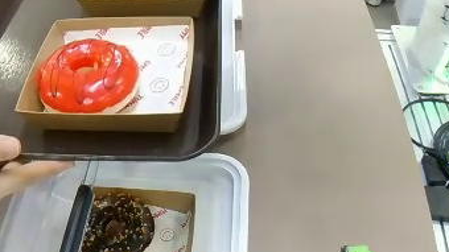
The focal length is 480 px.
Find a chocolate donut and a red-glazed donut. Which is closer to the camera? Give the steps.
Chocolate donut: pixel (122, 228), depth ≈ 54.7 cm
Red-glazed donut: pixel (90, 77), depth ≈ 41.5 cm
Depths: 41.5 < 54.7
Closer: red-glazed donut
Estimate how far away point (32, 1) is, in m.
0.606
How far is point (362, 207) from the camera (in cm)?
57.1
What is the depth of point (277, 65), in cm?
76.9
